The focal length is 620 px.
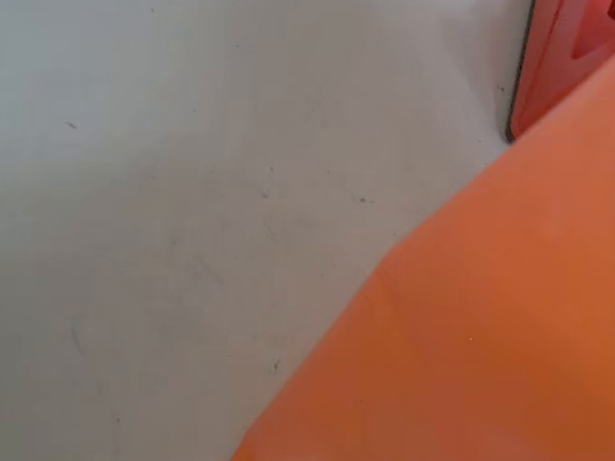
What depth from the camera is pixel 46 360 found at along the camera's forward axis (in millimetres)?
210

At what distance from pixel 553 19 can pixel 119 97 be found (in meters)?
0.188

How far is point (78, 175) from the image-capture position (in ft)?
0.755

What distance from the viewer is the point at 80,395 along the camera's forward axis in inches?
8.23

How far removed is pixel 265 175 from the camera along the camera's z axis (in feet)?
0.807

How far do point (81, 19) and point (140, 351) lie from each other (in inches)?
4.39

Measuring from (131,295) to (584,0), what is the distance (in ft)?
0.703

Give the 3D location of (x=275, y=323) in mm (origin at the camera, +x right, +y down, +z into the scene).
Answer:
(-8, 31, 229)

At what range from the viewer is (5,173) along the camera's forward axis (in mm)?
225

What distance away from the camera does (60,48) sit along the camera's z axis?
24.3 cm

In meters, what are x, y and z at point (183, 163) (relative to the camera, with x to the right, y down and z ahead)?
(-0.039, -0.022, 0.240)

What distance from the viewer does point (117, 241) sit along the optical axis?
0.226 meters

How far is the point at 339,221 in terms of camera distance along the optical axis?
24.8 centimetres

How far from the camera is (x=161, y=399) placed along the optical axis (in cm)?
21.4

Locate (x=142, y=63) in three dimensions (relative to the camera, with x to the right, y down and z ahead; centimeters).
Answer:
(-5.4, -5.6, 24.8)

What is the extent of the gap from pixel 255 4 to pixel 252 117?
4.9cm
